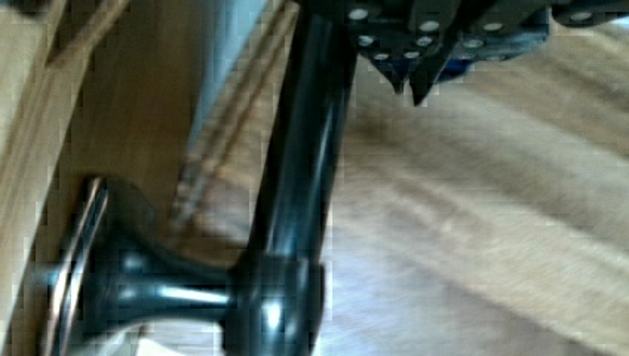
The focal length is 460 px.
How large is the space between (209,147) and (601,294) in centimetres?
18.5

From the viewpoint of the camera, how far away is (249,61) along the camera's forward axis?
21.2 cm

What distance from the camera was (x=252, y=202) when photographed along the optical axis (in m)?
0.20

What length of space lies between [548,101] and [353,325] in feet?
0.45

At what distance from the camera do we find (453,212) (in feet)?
0.67

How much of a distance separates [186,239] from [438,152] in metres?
0.12

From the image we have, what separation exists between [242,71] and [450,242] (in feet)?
0.40

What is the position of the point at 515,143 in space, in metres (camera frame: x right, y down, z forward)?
(0.090, -0.014, 0.213)

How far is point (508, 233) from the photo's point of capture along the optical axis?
205 millimetres

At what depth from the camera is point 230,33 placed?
0.21 meters

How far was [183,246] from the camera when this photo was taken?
0.19m

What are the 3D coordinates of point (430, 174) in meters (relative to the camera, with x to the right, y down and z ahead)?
(0.050, 0.000, 0.207)

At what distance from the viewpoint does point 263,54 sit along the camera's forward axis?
0.21m

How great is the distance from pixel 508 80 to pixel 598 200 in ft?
0.23

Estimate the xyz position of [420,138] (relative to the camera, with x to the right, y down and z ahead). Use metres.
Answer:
(0.045, -0.016, 0.210)

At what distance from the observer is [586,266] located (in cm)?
20.5

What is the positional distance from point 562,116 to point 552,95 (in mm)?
11

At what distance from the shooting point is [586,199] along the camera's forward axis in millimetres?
210
